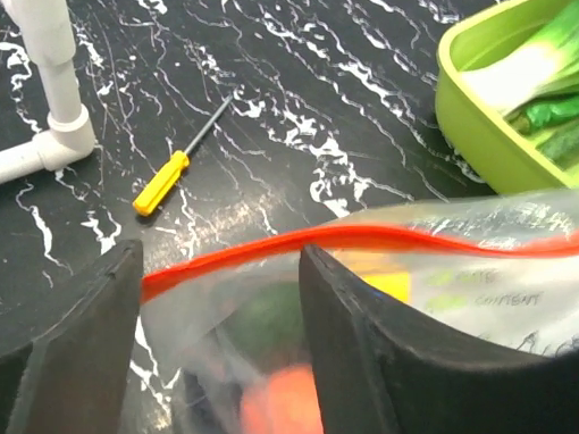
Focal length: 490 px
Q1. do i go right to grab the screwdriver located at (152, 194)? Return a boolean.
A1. false

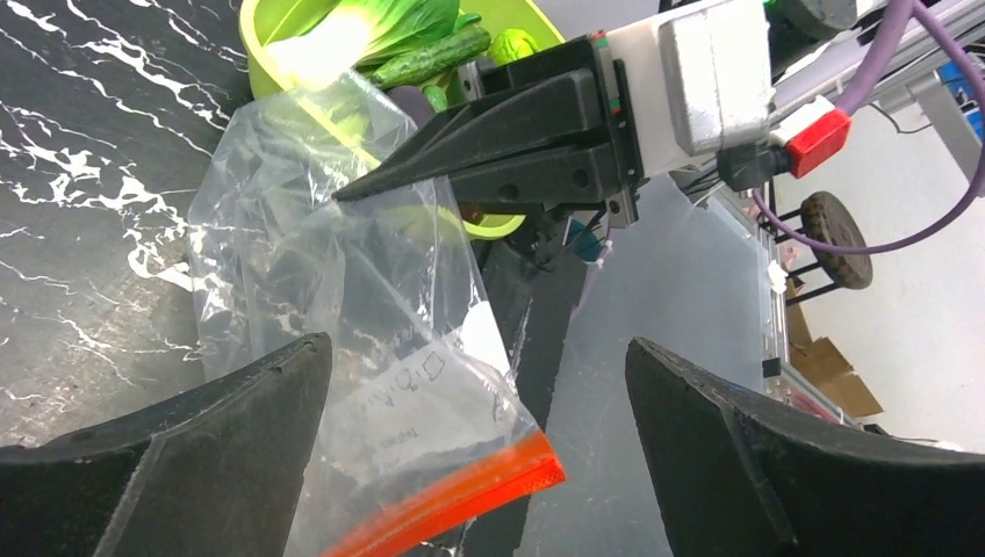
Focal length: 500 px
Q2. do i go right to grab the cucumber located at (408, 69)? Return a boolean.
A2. false

